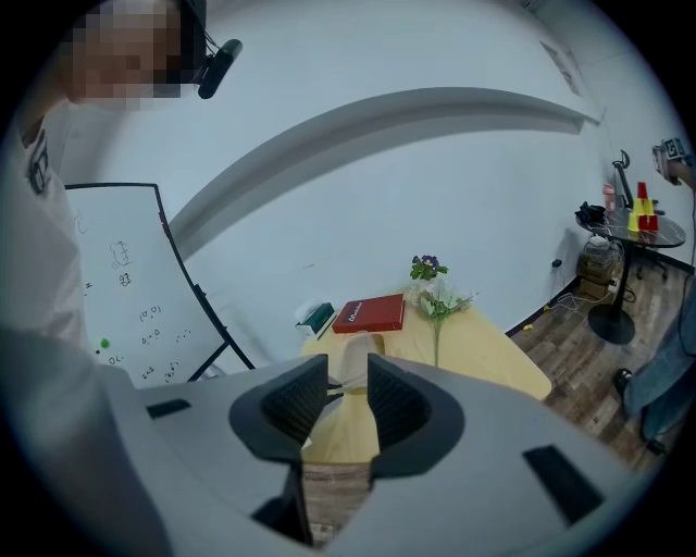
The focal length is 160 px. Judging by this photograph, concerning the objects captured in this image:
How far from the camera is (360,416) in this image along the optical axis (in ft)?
0.901

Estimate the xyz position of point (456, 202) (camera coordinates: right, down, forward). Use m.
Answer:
(0.482, -0.327, 0.622)

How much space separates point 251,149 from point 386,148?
51.3 cm

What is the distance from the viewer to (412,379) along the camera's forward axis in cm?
7.3

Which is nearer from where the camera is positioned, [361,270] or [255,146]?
[255,146]

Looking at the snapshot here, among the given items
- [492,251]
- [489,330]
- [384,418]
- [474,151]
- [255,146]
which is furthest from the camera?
[492,251]

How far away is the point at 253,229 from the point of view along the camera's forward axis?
667mm

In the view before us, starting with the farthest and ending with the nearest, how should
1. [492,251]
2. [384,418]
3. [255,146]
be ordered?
[492,251] → [255,146] → [384,418]

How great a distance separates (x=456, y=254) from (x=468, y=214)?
0.631 feet

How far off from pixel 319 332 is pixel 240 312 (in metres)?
0.521

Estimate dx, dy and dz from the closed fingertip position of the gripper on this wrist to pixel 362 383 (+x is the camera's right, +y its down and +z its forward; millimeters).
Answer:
(39, 180, 213)

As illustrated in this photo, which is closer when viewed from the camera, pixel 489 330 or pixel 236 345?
pixel 489 330

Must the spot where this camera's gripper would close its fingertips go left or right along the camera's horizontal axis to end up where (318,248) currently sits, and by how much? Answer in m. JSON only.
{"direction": "left", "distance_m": 0.121}

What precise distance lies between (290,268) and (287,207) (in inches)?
10.48

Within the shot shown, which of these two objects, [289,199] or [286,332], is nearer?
[289,199]

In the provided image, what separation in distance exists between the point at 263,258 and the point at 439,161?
897 mm

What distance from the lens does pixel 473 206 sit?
0.622 m

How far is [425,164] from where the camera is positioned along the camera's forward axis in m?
0.580

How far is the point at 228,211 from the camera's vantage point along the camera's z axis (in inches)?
25.12

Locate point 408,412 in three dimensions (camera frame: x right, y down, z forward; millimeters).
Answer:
(29, 66, 64)

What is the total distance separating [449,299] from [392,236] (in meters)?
0.355

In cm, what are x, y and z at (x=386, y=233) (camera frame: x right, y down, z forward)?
(16.2, -18.0, 66.9)

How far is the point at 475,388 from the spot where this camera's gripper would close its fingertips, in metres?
0.083

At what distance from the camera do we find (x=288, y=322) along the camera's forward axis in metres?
0.805

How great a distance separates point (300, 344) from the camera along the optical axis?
843 millimetres

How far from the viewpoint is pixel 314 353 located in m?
0.524

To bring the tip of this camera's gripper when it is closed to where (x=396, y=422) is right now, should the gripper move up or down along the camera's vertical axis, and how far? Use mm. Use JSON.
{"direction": "down", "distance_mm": 27}
